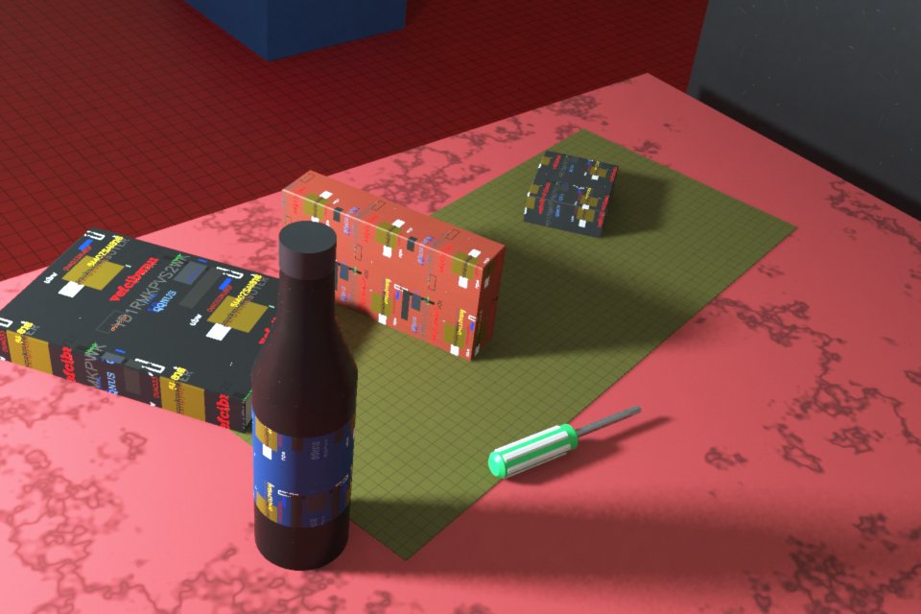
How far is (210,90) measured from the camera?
2.757m

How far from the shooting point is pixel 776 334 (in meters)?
0.943

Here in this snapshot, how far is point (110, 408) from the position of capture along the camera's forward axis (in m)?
0.796

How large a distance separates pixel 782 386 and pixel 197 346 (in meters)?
0.452

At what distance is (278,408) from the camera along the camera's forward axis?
61.9 cm

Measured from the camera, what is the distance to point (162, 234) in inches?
38.14

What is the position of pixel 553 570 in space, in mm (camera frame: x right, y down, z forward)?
(59, 168, 720)

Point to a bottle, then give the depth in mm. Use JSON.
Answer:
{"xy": [303, 410], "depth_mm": 617}

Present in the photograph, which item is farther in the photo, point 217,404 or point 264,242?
point 264,242

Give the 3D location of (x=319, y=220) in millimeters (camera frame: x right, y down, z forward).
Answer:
(-109, -67, 875)

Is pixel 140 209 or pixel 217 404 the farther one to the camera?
pixel 140 209

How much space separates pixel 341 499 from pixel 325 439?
0.195ft

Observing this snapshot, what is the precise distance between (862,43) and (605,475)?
0.668 m

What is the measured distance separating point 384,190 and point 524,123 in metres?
0.211

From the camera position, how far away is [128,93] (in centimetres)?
270.5

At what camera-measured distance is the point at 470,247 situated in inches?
33.06

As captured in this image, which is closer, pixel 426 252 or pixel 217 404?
pixel 217 404

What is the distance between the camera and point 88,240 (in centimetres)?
89.9
